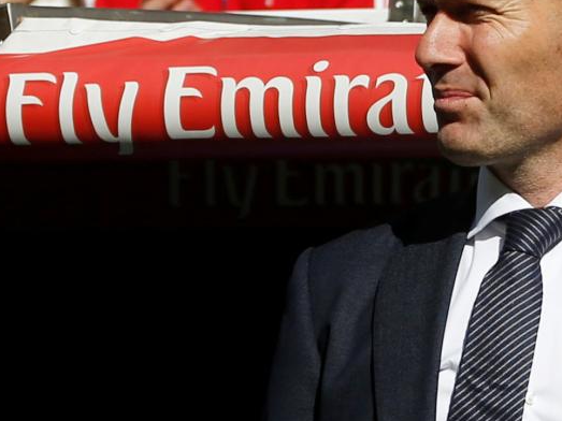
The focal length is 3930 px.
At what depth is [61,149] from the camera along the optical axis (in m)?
5.63

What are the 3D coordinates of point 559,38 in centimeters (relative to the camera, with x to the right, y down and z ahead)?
(27, -17, 377)

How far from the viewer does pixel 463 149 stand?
3.82 meters

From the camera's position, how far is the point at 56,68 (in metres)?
5.61

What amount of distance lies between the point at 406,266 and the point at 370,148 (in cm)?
136

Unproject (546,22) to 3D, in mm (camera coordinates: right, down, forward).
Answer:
(254, -180, 3756)

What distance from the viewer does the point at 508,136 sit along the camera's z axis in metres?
3.82

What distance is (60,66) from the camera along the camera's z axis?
5.62 metres

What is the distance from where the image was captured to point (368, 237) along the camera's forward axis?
13.7ft

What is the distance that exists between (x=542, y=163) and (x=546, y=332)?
17 centimetres

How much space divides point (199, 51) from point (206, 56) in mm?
57

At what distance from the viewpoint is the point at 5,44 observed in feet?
19.0

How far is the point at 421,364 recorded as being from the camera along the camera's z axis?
3894 millimetres

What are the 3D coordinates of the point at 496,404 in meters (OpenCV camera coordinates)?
(0.21, 0.19, 3.79)

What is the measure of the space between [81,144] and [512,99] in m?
1.87

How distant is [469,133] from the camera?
382 cm
